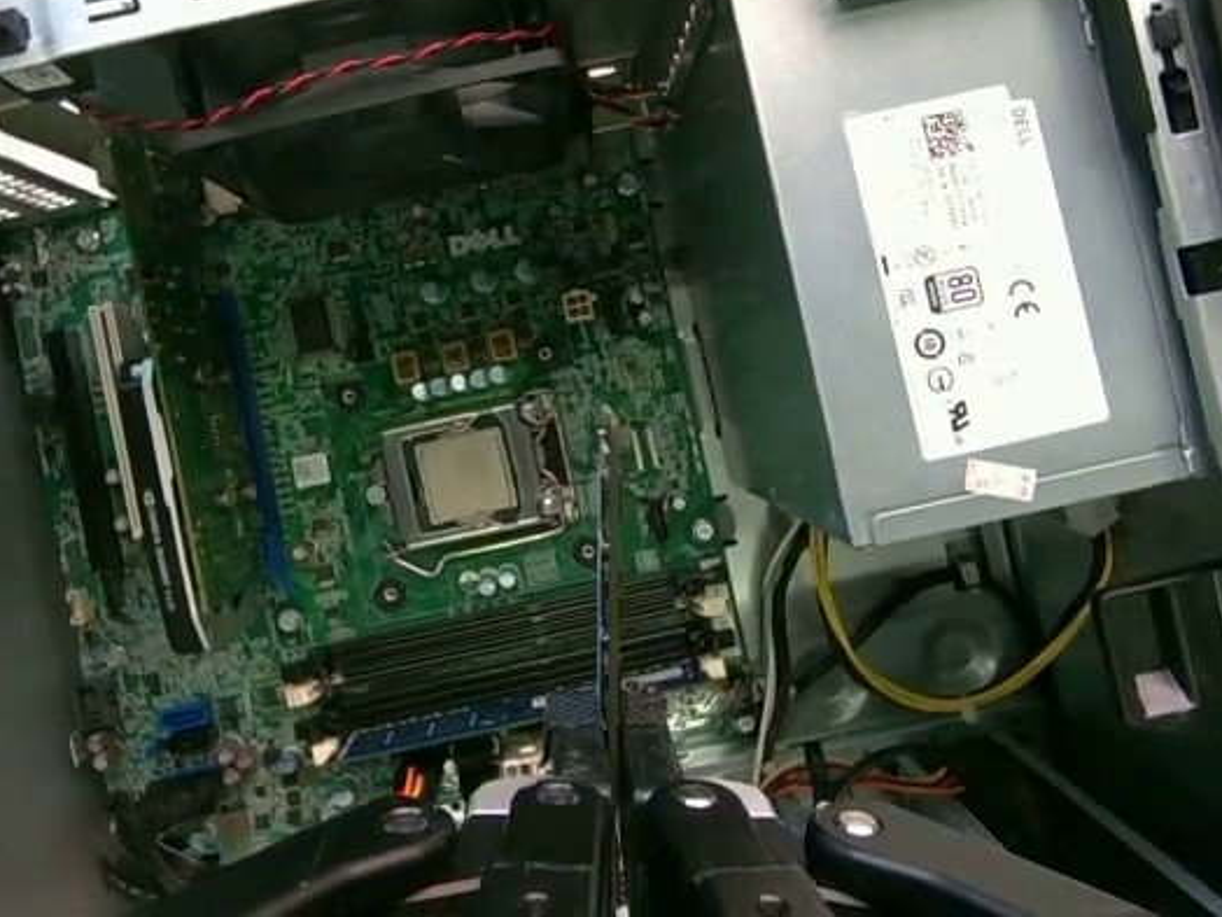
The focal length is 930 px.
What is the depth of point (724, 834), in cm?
10.1
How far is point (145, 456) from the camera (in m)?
0.274
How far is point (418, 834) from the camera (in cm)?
10.2
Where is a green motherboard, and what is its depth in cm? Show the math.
Pixel: (381, 386)
Edge pixels: (54, 518), (693, 420)
Apparent span = √((693 − 54)² + (518 − 420)²) = 646 px
True span ≈ 24.1 cm
Depth = focal length × true span / apparent span = 930 × 24.1 / 646 = 34.7 cm
